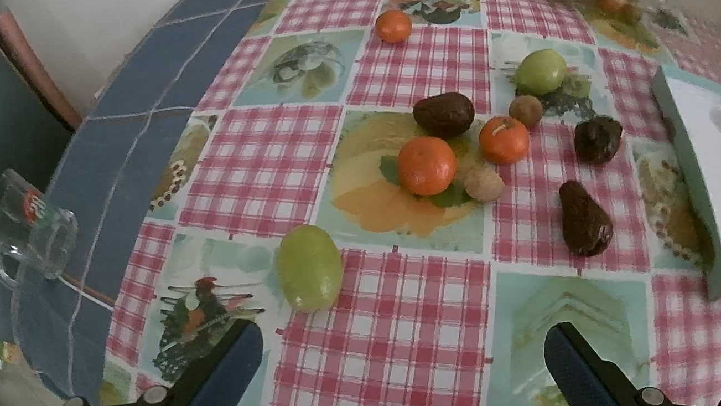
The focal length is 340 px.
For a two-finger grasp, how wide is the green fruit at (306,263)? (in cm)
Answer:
3.8 cm
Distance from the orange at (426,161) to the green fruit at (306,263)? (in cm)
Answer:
9.6 cm
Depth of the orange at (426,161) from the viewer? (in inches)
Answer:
8.3 in
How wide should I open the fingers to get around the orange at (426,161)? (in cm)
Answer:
3.8 cm
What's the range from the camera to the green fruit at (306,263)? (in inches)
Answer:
7.2 in
